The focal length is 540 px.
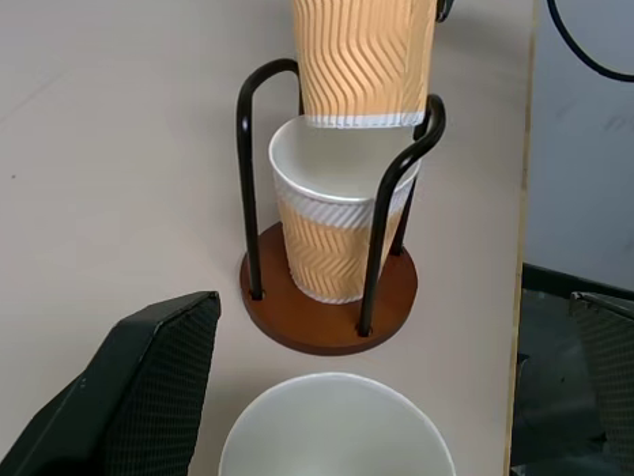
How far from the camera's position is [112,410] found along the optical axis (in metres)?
0.062

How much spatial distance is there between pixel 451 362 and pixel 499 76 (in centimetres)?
30.9

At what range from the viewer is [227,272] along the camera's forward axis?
0.327 meters

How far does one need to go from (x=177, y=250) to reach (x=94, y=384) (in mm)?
278

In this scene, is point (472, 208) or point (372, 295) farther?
point (472, 208)

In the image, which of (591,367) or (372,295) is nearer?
(591,367)

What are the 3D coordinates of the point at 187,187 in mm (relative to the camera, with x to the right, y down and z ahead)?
(-90, -35, 377)

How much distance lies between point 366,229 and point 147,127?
0.793 ft

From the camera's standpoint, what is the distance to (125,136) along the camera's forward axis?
413mm

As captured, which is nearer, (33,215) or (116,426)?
(116,426)

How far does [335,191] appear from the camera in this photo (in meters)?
0.279

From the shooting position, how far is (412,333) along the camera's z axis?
11.86 inches

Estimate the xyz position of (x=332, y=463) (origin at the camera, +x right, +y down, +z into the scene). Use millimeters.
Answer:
(7, 96, 222)

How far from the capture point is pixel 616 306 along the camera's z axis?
0.086m

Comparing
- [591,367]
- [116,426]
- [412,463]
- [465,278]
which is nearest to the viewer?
[116,426]

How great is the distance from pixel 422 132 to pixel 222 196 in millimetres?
167

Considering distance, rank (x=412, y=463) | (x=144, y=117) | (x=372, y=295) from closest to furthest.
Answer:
1. (x=412, y=463)
2. (x=372, y=295)
3. (x=144, y=117)

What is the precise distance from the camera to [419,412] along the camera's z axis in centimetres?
18.0

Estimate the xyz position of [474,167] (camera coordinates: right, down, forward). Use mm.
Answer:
(119, -52, 402)

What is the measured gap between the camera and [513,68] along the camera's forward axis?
500 mm

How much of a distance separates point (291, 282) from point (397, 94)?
0.447 ft

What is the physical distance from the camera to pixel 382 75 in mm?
210

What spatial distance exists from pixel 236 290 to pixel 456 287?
133 millimetres
